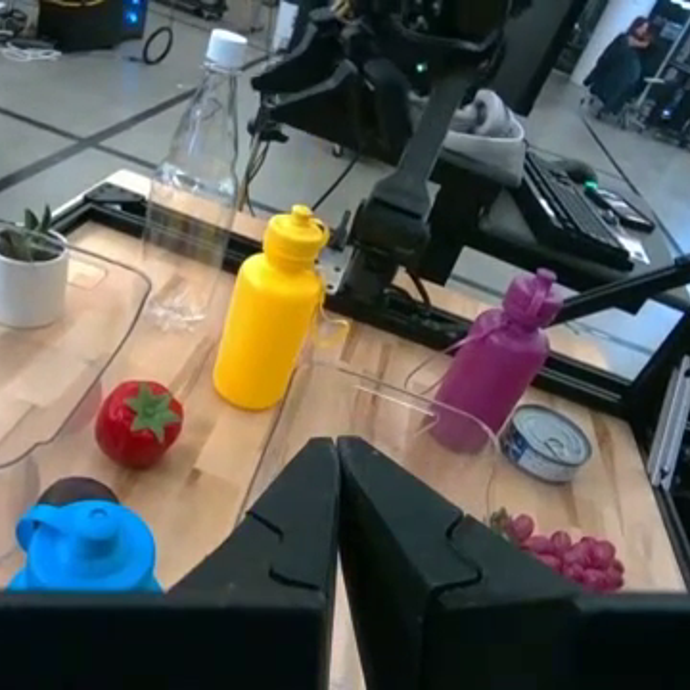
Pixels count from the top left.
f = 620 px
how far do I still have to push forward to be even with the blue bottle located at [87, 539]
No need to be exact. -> 9 centimeters
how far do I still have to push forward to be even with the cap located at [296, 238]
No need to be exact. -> 41 centimeters
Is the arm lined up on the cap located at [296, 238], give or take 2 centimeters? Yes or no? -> no
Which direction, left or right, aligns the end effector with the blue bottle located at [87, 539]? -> left
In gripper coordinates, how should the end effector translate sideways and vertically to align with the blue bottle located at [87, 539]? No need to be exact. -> 8 centimeters left; 8 centimeters down
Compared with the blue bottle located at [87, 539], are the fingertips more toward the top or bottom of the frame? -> top
